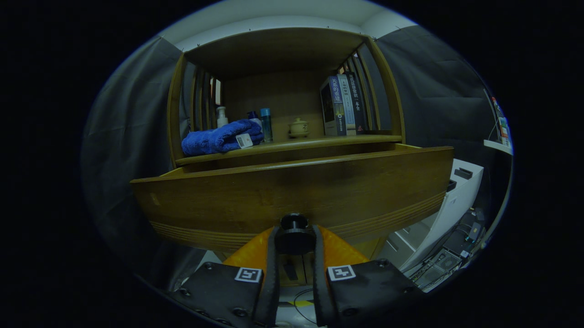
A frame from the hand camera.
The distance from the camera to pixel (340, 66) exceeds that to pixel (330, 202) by 34.1 cm.
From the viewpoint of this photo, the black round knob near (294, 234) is 11.4 cm away.
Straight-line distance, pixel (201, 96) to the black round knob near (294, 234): 53.7 cm.
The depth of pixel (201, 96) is 37.2 cm.
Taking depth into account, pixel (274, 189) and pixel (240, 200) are 4.2 cm apart.
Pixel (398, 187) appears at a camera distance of 15.8 cm.
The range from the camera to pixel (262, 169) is 14.5 cm.
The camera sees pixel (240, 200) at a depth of 15.2 cm.
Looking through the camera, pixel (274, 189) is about 15.0 cm away.
